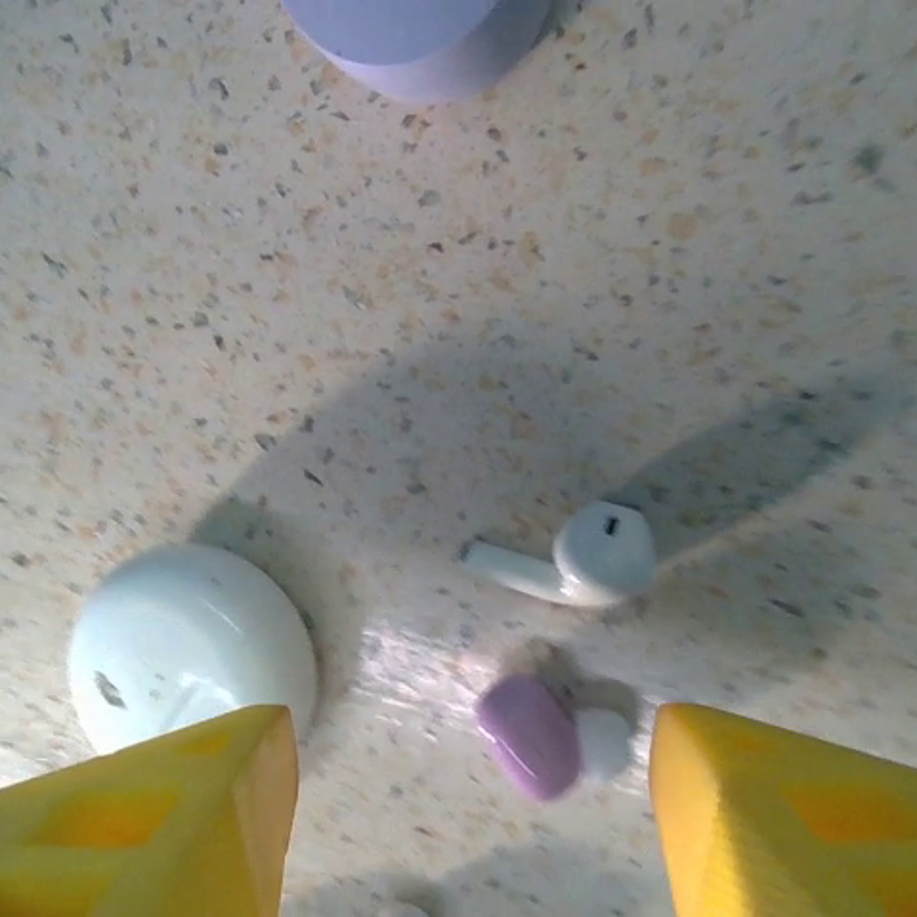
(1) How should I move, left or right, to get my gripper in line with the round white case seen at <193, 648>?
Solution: From what I can see, left.
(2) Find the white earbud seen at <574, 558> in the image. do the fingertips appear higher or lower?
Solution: The fingertips are lower in the image.
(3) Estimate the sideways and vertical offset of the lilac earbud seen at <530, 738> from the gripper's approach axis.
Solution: It's 10 mm to the right and 23 mm down in the gripper's frame.
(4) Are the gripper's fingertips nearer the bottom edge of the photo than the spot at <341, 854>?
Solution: No.
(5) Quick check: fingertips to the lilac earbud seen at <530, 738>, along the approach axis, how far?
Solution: Estimated 23 mm.
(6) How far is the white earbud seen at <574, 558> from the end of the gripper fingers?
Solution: 36 mm in a straight line.
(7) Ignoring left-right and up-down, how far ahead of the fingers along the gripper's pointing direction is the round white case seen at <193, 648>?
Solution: Something like 35 mm.
